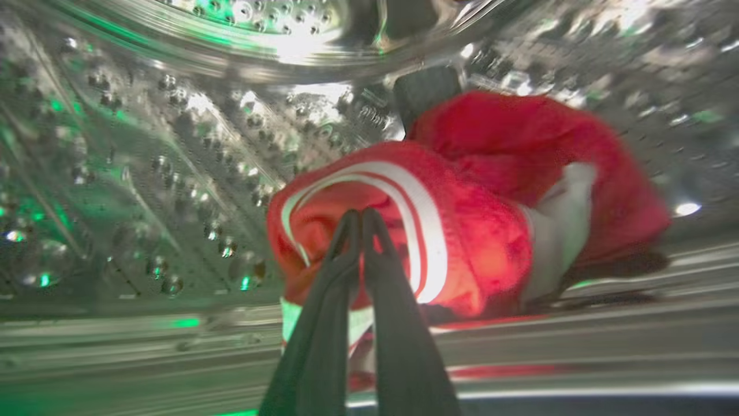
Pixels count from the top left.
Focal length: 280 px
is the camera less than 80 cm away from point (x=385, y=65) Yep
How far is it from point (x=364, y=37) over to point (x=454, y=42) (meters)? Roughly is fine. 0.10 m
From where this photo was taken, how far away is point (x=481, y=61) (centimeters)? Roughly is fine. 30 cm
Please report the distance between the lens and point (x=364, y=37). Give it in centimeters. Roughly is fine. 30 cm
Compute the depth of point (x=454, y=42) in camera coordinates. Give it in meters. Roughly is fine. 0.30 m
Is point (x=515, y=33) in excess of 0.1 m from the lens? Yep
